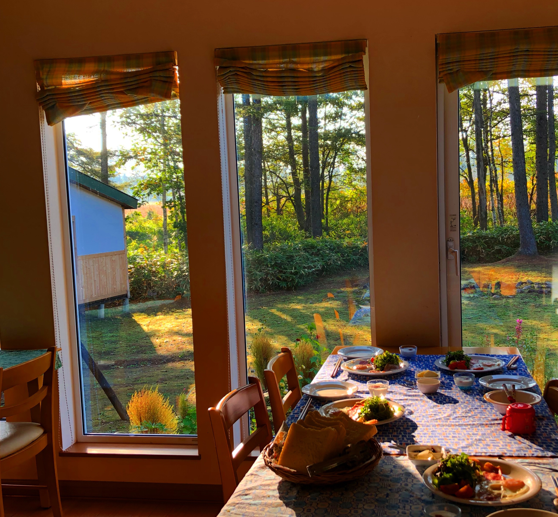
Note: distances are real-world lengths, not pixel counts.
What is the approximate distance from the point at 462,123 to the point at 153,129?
1.64 meters

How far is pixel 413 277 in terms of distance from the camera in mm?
2991

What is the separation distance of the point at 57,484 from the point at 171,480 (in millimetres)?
569

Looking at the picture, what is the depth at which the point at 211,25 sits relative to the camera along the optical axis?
3.08 m

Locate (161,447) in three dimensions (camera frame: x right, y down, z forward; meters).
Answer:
(-0.65, 1.05, 3.32)

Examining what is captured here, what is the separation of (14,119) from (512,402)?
9.31 feet

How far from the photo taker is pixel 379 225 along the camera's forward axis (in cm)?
300

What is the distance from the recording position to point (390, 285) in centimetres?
302

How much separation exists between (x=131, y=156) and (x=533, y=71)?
212cm

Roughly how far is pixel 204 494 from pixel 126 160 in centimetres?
187

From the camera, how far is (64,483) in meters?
3.31

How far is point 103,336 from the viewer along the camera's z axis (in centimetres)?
346

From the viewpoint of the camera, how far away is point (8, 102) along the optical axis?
326 cm

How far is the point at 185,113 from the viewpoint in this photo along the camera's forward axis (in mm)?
3121

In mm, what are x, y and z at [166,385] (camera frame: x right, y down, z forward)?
(-635, 715, 3385)

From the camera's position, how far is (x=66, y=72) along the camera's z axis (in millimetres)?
3189

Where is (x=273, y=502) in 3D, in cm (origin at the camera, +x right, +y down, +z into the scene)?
(-1, 56, 137)

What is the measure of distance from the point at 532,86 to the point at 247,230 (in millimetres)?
1624

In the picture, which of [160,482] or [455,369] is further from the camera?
[160,482]

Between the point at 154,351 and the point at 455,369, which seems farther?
the point at 154,351

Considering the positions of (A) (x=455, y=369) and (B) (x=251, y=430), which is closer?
(A) (x=455, y=369)
